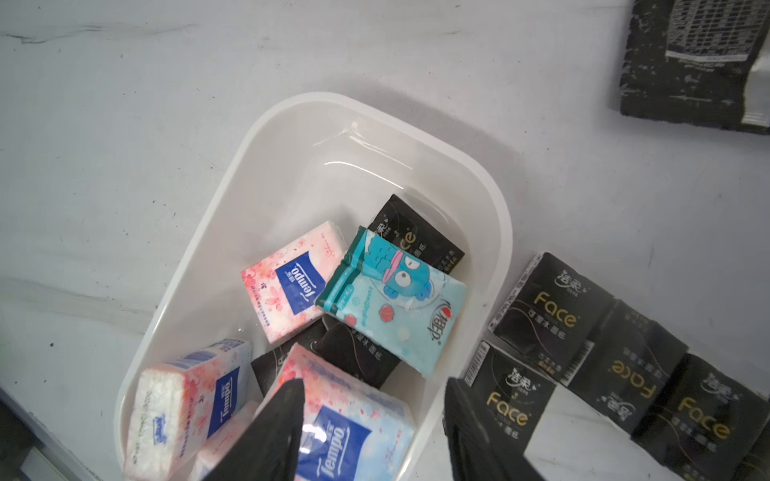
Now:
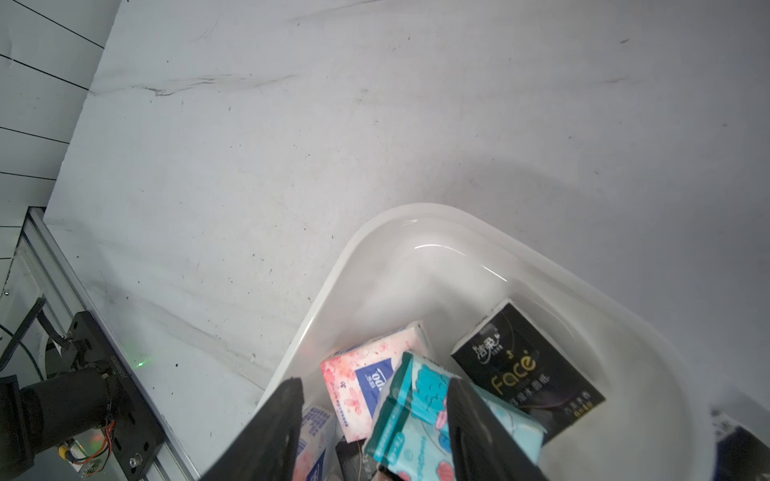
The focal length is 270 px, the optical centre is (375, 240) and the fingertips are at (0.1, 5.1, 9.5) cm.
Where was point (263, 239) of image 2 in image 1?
[164, 184]
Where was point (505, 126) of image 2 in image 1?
[384, 66]
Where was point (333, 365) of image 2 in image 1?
[254, 269]
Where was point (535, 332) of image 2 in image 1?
[413, 212]
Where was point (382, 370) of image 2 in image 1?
[301, 263]
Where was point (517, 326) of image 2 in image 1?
[400, 209]
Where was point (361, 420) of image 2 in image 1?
[283, 315]
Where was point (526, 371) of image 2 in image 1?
[409, 244]
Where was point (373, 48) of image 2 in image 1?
[272, 3]
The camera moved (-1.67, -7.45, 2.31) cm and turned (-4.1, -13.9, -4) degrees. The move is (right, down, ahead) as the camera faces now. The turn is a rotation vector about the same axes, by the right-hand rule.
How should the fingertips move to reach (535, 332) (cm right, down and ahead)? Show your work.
In image 1: (413, 212)
Lens distortion: small
Corrected for the turn = (413, 212) rotated by (4.1, 13.9, 4) degrees = (487, 195)
Parallax in y = 195 − 332 = -137 px
Pixels from centre = 195 − 240 = -45 px
Depth = (focal length × move down − pixels from centre × move ahead) ÷ parallax = (270 × (-7.45) − (-45) × 2.31) ÷ (-137) = (-2011.5 − (-103.95)) ÷ (-137) = -1907.55 ÷ (-137) = 13.9 cm
Right of the camera ≈ 8.2 cm
Down from the camera ≈ 4.4 cm
Offset = (right, down, depth) − fingertips = (8.2, 4.4, 13.9) − (0.1, 5.1, 9.5) = (8.1, -0.7, 4.4) cm
Would closing now pinch that exact spot? no
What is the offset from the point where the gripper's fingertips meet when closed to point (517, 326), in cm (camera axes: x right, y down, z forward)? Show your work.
In image 1: (400, 209)
Lens distortion: small
Corrected for the turn = (400, 209) rotated by (4.1, 13.9, 4) degrees = (473, 191)
Parallax in y = 191 − 326 = -135 px
Pixels from centre = 191 − 240 = -49 px
Depth = (focal length × move down − pixels from centre × move ahead) ÷ parallax = (270 × (-7.45) − (-49) × 2.31) ÷ (-135) = (-2011.5 − (-113.19)) ÷ (-135) = -1898.31 ÷ (-135) = 14.1 cm
Right of the camera ≈ 7.4 cm
Down from the camera ≈ 4.2 cm
Offset = (right, down, depth) − fingertips = (7.4, 4.2, 14.1) − (0.1, 5.1, 9.5) = (7.3, -0.9, 4.6) cm
Would closing now pinch that exact spot? no
